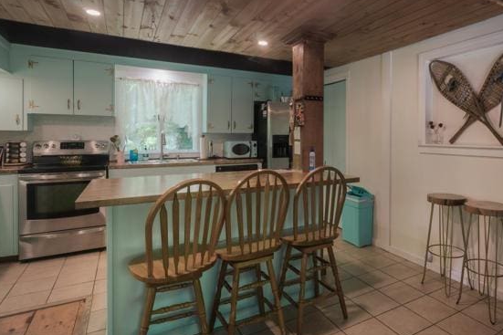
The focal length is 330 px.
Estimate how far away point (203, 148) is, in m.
4.695
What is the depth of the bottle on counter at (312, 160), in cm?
298.6
